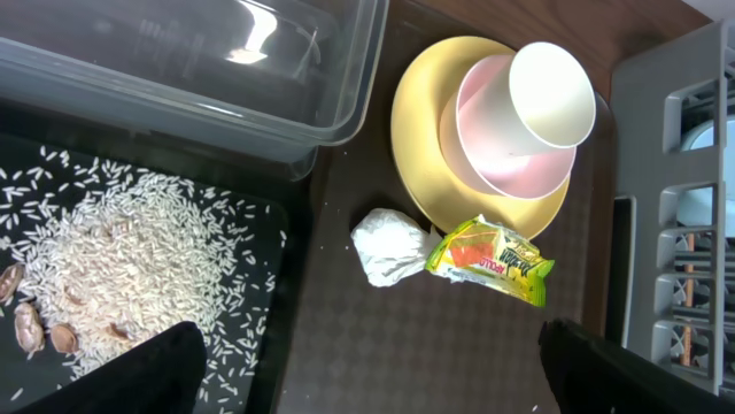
[request] A hand reaching in from which edge of the photo is more likely to knock the white cup, right or left?
[reply] Right
[request] If the photo were cut along a vertical line running between the rice and the wrapper, which piece would hold the rice, the left or right one?
[reply] Left
[request] Which direction, left or right, do you sweep the white cup to get it closer to the gripper, as the camera sees it?
[reply] Left
[request] Suppose each object is pasted where the other one was. Is the wrapper now to the left or right of the rice?
[reply] Left
